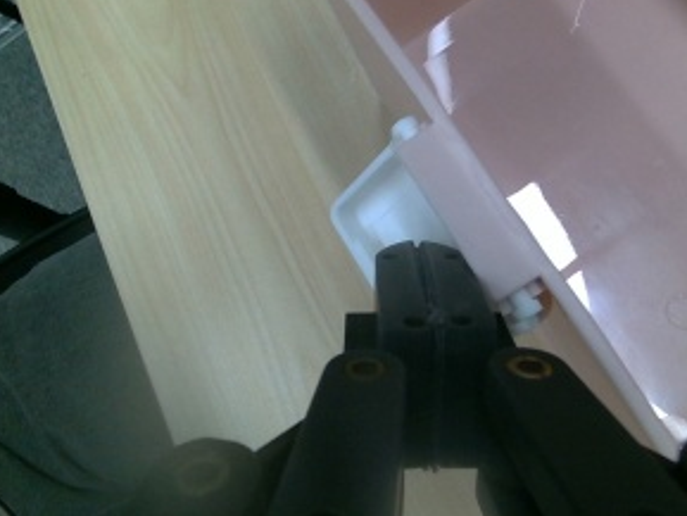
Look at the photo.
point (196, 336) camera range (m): 0.238
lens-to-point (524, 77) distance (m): 0.209
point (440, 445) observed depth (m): 0.083
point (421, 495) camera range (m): 0.203
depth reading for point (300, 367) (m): 0.223
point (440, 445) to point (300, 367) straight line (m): 0.145
